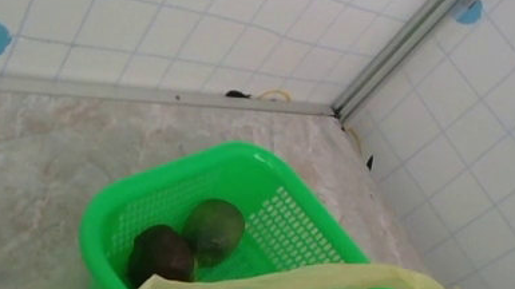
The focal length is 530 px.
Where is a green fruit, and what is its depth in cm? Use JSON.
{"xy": [213, 229], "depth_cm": 51.8}
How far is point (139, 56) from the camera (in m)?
0.661
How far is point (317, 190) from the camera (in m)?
0.755
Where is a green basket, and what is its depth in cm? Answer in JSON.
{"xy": [290, 232], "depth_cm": 57.4}
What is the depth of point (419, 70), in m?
0.886
